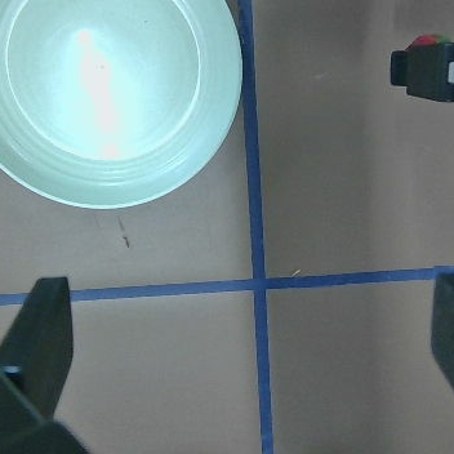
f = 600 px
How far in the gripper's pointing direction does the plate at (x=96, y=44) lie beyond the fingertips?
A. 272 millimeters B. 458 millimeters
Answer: A
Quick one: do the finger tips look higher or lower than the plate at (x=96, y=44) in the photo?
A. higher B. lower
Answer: B
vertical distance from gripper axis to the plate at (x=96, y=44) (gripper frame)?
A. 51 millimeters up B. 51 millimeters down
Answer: A
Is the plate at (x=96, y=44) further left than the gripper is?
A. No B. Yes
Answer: B
